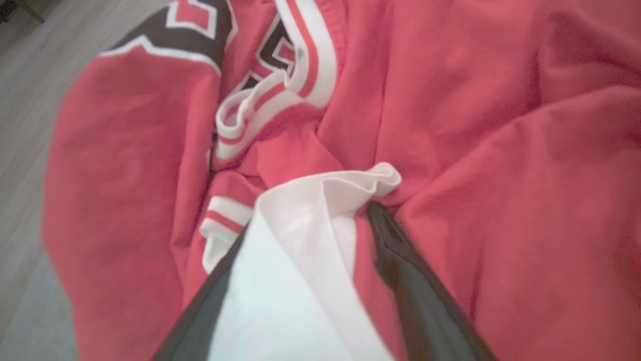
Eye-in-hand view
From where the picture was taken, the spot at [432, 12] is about 3 inches away.
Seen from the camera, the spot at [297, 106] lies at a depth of 4 inches.
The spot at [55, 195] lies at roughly 3 inches from the camera.
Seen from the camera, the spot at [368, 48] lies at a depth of 4 inches.
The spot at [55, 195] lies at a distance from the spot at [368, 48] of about 5 inches.
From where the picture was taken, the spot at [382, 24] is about 4 inches away.
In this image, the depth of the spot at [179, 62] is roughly 4 inches.
